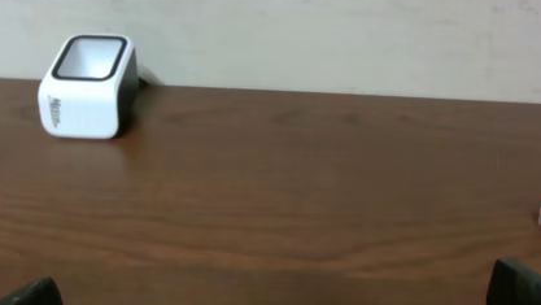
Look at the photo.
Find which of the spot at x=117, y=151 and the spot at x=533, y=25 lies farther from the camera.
The spot at x=533, y=25.
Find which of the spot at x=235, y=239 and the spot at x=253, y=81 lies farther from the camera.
The spot at x=253, y=81.
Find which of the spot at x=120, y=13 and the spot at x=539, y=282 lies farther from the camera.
The spot at x=120, y=13.
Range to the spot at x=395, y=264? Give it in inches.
13.0 inches.
